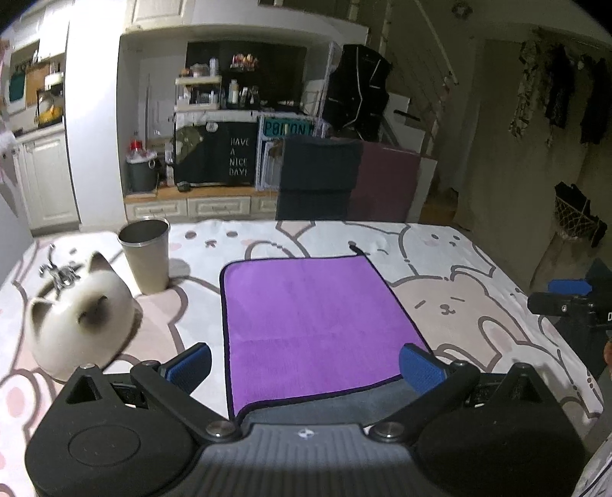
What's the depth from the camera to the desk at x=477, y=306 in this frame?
About 0.52 meters.
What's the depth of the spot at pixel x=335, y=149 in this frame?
About 1.18 meters.
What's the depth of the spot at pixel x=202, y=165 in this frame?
About 1.90 meters.
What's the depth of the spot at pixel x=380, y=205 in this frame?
About 2.19 meters.
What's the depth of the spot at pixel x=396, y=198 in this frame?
About 2.20 meters.
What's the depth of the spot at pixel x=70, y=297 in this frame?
About 0.25 meters.
